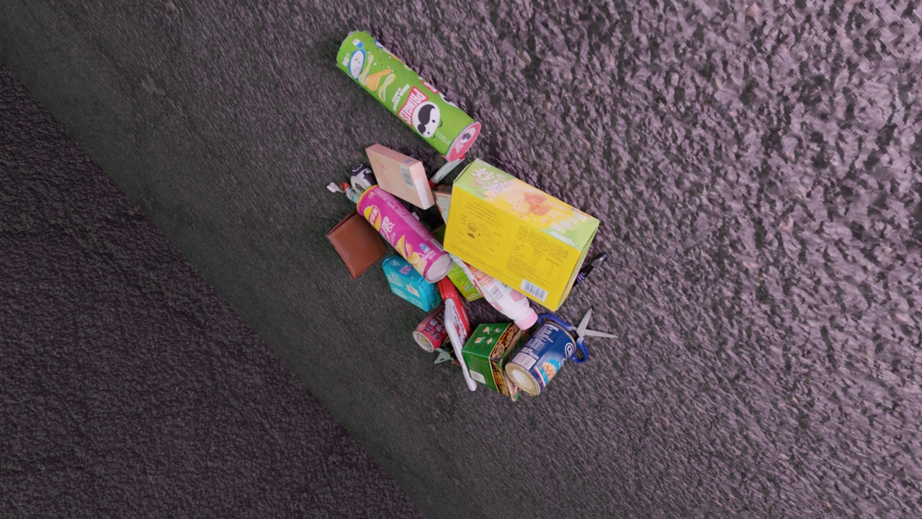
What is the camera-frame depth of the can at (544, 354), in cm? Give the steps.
Opposite edges: (566, 330), (517, 386)
True size across the view ≈ 12.9 cm
Apparent size = √((566 − 517)² + (386 − 330)²) = 74 px
Focal length ≈ 660 px
Distance = focal length × true size ÷ apparent size = 660 × 12.9 ÷ 74 = 115.1 cm
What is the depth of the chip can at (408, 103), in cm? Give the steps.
Opposite edges: (341, 44), (470, 147)
True size across the view ≈ 24.4 cm
Apparent size = √((470 − 341)² + (147 − 44)²) = 165 px
Distance = focal length × true size ÷ apparent size = 660 × 24.4 ÷ 165 = 97.6 cm
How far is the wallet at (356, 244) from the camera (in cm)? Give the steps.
Opposite edges: (338, 222), (372, 265)
True size across the view ≈ 11.6 cm
Apparent size = √((372 − 338)² + (265 − 222)²) = 55 px
Distance = focal length × true size ÷ apparent size = 660 × 11.6 ÷ 55 = 139.2 cm
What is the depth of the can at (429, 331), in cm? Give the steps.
Opposite edges: (444, 307), (413, 339)
True size across the view ≈ 9.5 cm
Apparent size = √((444 − 413)² + (339 − 307)²) = 45 px
Distance = focal length × true size ÷ apparent size = 660 × 9.5 ÷ 45 = 139.3 cm
